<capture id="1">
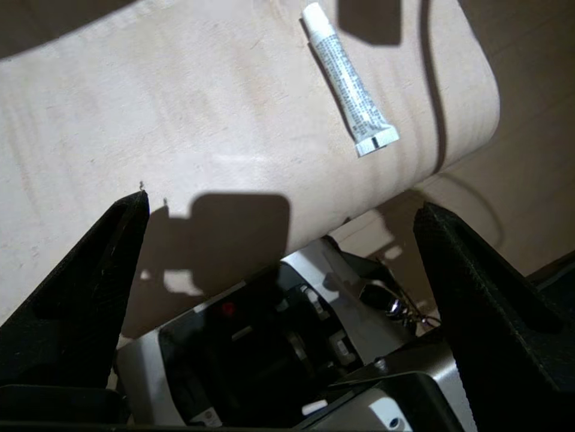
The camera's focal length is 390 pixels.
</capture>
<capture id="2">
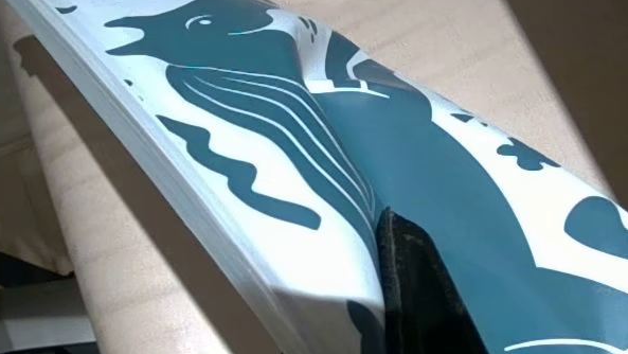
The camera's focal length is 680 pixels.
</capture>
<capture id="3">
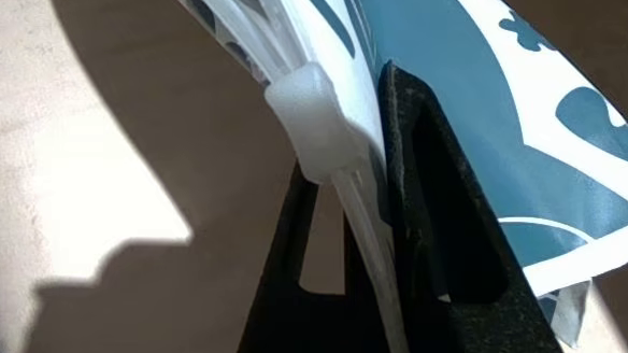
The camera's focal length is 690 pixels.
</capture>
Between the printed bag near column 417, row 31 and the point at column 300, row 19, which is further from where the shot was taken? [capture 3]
The farther one is the printed bag near column 417, row 31.

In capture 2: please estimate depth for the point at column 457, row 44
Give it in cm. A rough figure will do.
It's 30 cm away.

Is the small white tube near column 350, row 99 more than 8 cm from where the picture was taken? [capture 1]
yes

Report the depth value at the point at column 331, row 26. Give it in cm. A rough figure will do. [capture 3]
Roughly 9 cm from the viewpoint.

